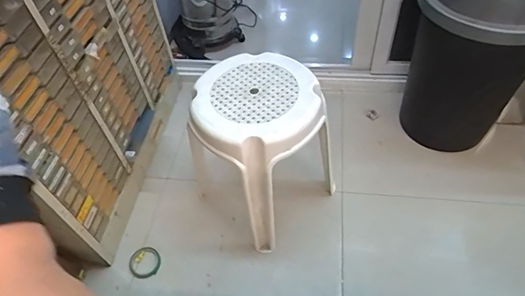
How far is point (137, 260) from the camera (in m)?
1.089
